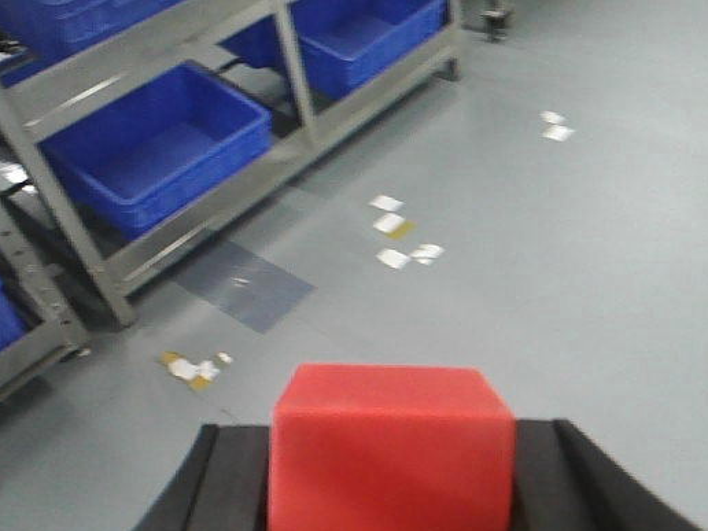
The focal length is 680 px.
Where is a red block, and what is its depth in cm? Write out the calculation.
Position in the image: (391, 479)
Edges: (269, 500), (509, 500)
Span in the image = 509 - 269 = 240 px
Physical span ≈ 3.4 cm
Distance from the camera = focal length × physical span / span in the image = 680 × 3.4 / 240 = 9.6 cm
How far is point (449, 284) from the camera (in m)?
1.516
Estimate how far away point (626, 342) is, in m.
1.342
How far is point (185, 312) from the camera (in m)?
1.571
